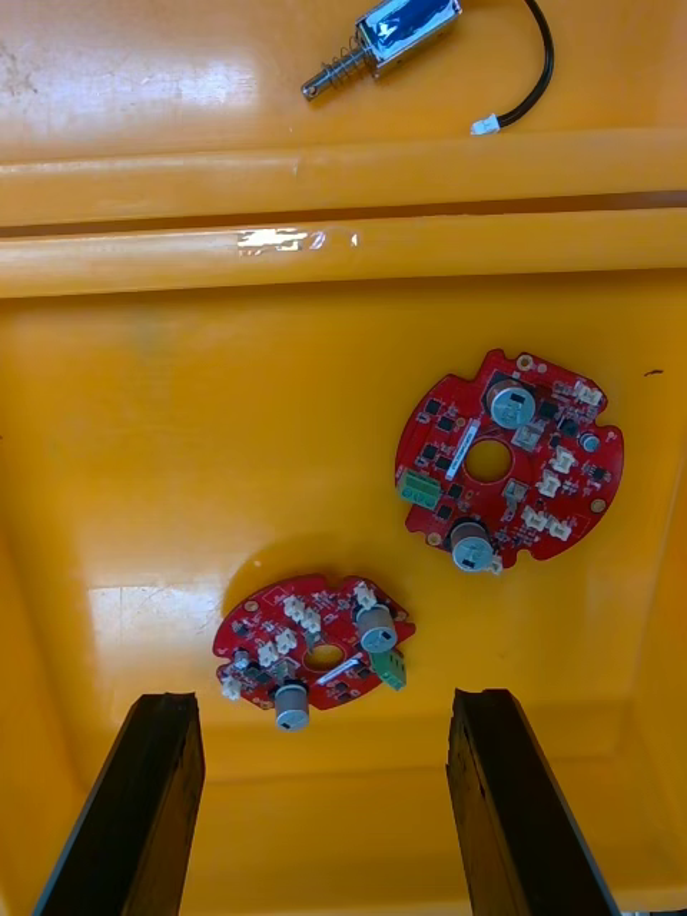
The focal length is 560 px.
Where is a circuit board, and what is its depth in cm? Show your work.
Position in the image: (561, 475)
Edges: (410, 420), (610, 504)
Size in pixels = √((610 − 410)² + (504 − 420)²) = 217 px
Real size ≈ 9.1 cm
Depth = focal length × real size ÷ size in pixels = 560 × 9.1 ÷ 217 = 23.5 cm
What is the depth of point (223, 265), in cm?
14.6
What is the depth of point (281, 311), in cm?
21.4
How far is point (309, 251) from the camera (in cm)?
14.5
